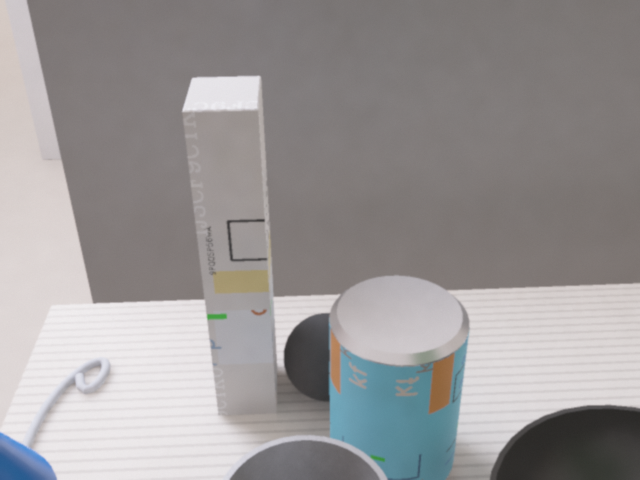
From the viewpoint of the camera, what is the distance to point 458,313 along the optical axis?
397mm

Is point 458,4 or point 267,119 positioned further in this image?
point 267,119

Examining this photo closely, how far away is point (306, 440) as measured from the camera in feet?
1.19

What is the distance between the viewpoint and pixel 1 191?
6.830 ft

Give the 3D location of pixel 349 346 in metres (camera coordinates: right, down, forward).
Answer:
(0.015, 0.054, 0.381)

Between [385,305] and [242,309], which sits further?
[242,309]

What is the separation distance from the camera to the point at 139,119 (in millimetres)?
646

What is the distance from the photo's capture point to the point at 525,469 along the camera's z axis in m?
0.41

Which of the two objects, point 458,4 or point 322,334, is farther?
point 458,4

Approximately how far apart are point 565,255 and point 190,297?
14.63 inches

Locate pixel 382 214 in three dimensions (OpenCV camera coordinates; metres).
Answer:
(0.058, -0.024, 0.708)

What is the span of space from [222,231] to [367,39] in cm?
27.5

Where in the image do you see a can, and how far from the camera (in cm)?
(398, 374), 37.4 cm

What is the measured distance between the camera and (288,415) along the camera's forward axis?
0.49 metres

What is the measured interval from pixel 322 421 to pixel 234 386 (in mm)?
61

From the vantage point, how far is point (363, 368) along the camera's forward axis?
1.244 feet

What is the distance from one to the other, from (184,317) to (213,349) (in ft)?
0.40

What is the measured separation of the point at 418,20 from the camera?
61.1 cm
